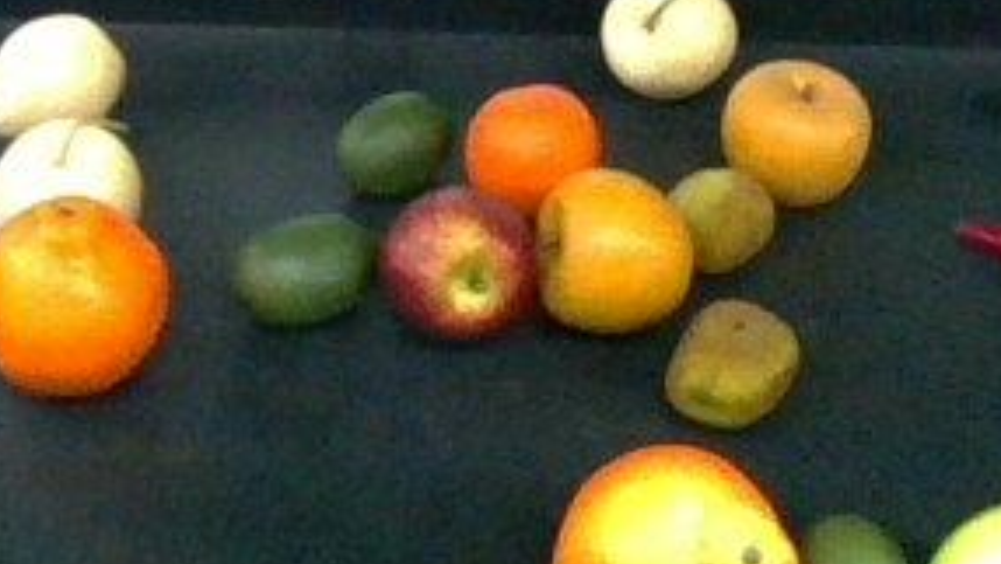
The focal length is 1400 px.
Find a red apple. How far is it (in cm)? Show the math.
Pixel: (456, 253)
Edge pixels: (379, 264), (533, 264)
Size in the image = 533 - 379 = 154 px
Actual size: about 8.0 cm
Distance = focal length * actual size / size in the image = 1400 * 8.0 / 154 = 72.7 cm
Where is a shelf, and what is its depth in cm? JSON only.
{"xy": [302, 534], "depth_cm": 63.3}
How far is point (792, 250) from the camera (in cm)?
80.2
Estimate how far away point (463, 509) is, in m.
0.64
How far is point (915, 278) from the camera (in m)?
0.78
